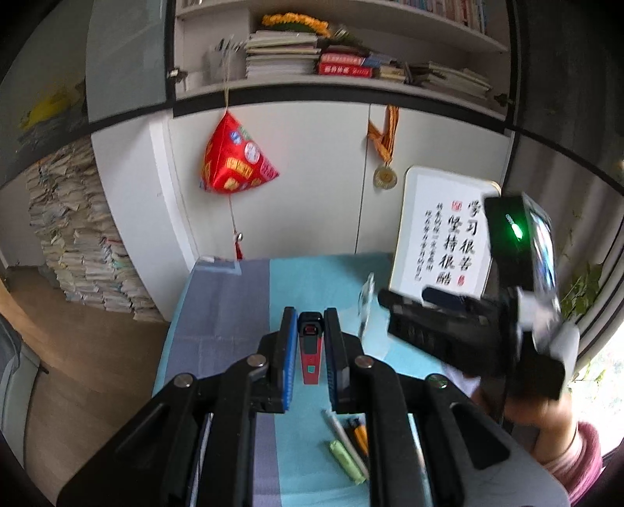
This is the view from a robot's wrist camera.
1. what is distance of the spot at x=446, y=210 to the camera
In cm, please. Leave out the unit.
35.6
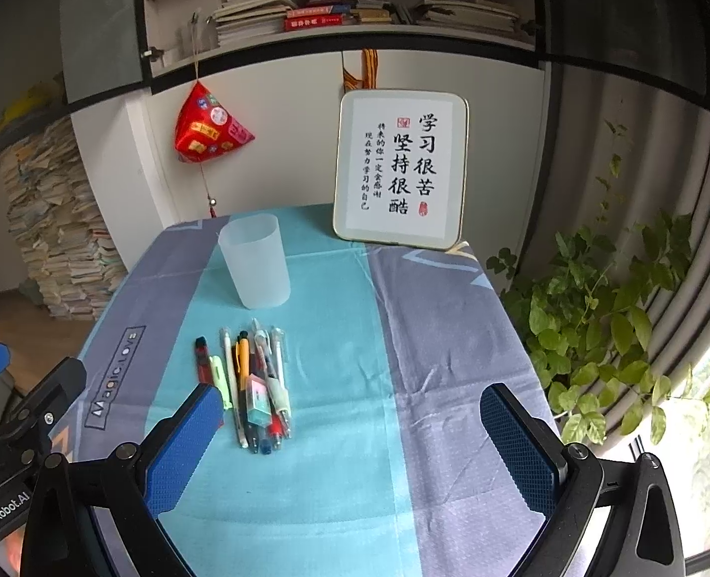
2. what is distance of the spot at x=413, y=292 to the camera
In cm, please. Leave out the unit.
37.6
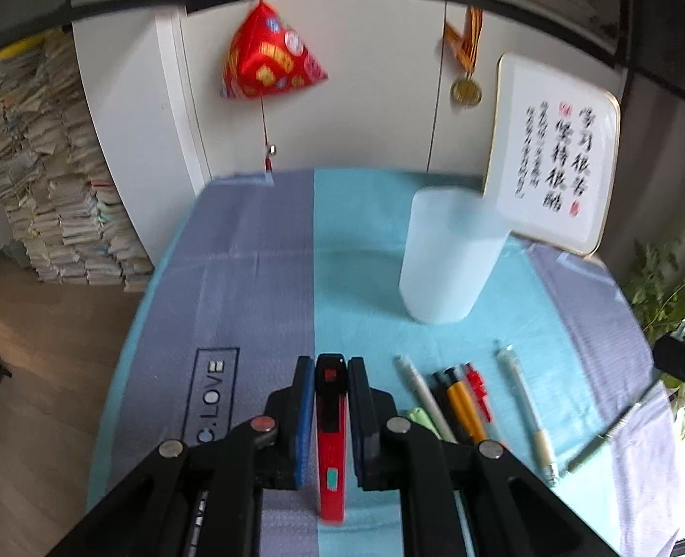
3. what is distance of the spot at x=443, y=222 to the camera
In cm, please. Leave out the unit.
23.8
